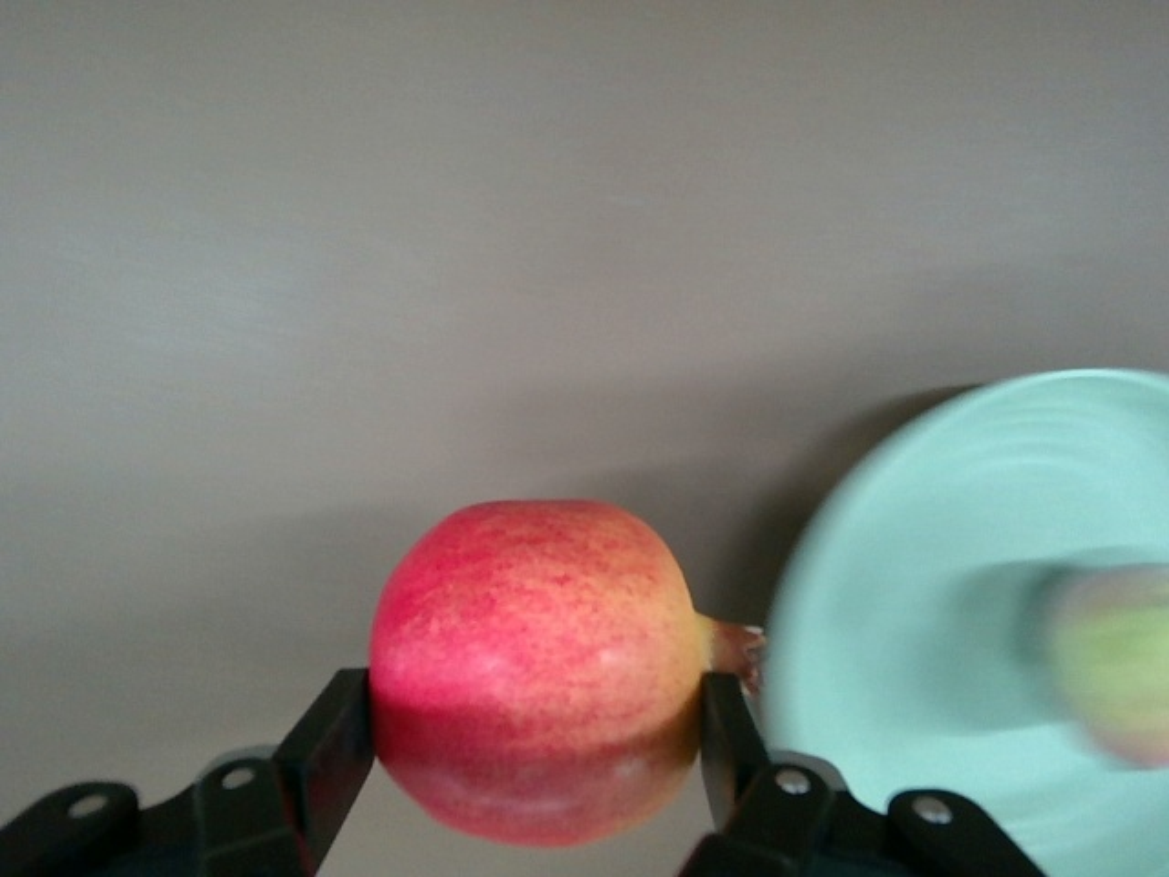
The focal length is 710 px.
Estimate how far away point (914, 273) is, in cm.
27.8
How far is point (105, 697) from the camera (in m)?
0.277
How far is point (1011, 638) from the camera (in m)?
0.295
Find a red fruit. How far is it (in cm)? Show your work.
Pixel: (541, 644)
Edge pixels: (447, 823), (636, 517)
Size in the image = sqrt((636 - 447)**2 + (823 - 517)**2) = 360 px
Real size ~ 6.9 cm
Depth = focal length * real size / size in the image = 710 * 6.9 / 360 = 13.6 cm
